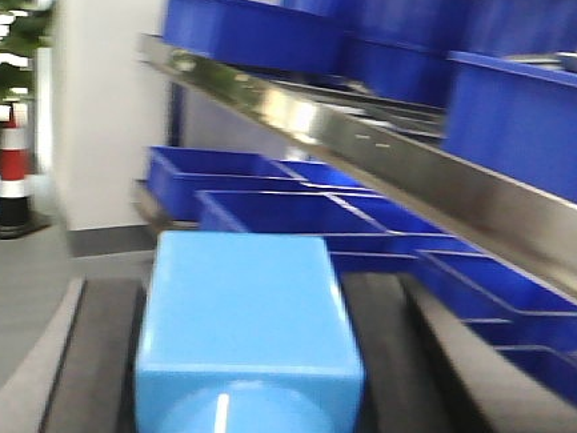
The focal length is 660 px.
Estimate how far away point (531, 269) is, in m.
0.835
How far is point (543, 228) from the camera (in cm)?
82.9
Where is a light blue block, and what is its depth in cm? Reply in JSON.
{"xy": [251, 373], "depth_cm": 8.5}
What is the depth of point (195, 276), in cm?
10.5
